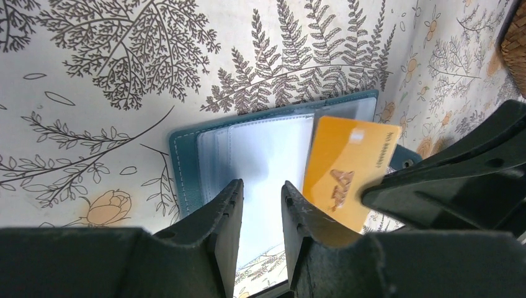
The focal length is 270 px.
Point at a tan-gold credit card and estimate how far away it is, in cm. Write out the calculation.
Pixel: (353, 144)
Edges: (309, 156), (381, 180)
Size in pixels = √((381 − 309)² + (180 − 156)²) = 76 px
Real size ≈ 5.1 cm
Depth = focal length × real size / size in pixels = 270 × 5.1 / 76 = 18.1 cm
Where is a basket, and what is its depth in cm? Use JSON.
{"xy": [513, 43], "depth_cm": 30.8}
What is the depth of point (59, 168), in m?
0.104
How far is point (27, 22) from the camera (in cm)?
8.4
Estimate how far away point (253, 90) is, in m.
0.143
